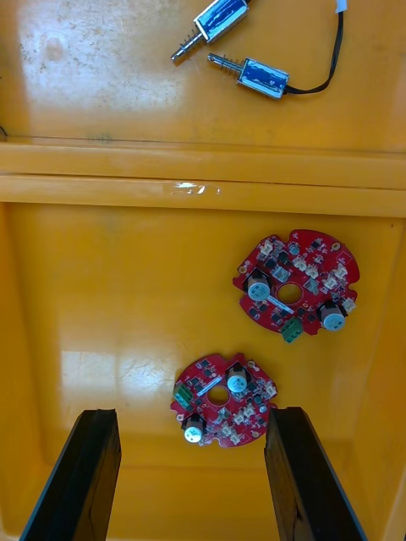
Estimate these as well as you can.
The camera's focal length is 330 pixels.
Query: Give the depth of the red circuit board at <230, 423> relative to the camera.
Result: 29.5 cm
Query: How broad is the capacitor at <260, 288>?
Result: 1.6 cm
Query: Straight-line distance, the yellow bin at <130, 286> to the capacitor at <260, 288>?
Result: 10.3 cm
